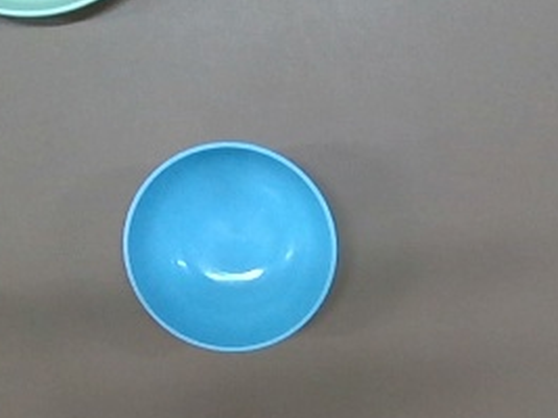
Input: distance from camera to pixel (416, 134)?
Output: Around 21.7 in
Input: How far is pixel (111, 153) from me, looking through this camera?
Output: Around 21.9 in
Input: distance from pixel (473, 339) to pixel (32, 345)?
Output: Around 12.4 in
Input: What is the distance between the camera and pixel (473, 339)?
Output: Around 22.5 in
Input: Give the depth of pixel (450, 107) relative to the camera.
Output: Around 21.6 in
Input: Is pixel (276, 385) more distant from the camera than 40 in? Yes or no?
Output: No
